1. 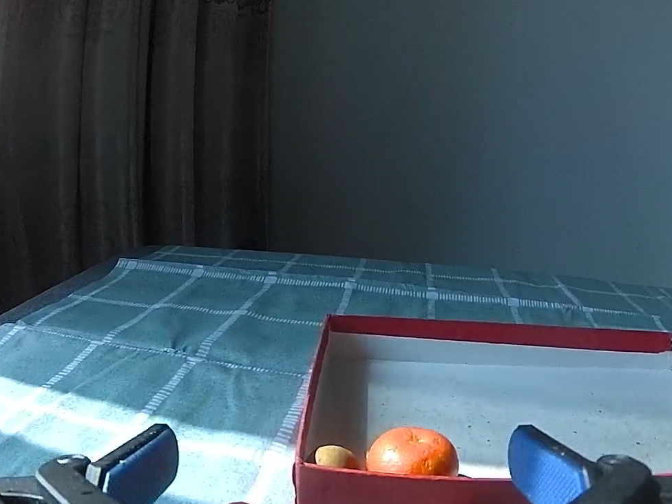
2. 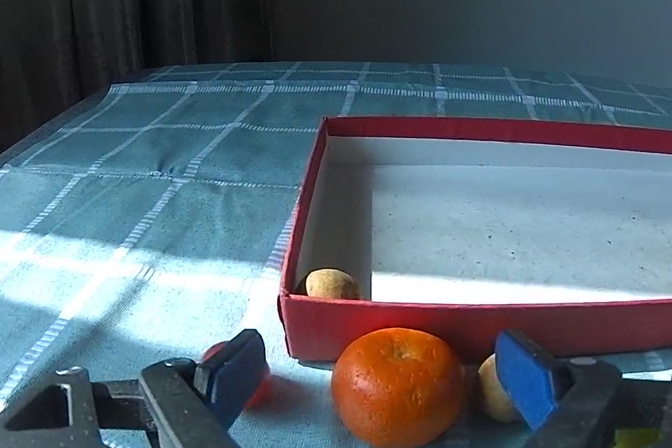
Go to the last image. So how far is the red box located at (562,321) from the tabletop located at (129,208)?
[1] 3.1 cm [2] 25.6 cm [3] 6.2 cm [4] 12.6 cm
[2]
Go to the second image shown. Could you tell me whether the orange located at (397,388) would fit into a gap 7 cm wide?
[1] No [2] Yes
[2]
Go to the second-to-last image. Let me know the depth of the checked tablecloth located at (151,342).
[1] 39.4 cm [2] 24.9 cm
[1]
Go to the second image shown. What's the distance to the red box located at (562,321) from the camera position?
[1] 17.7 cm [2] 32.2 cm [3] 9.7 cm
[1]
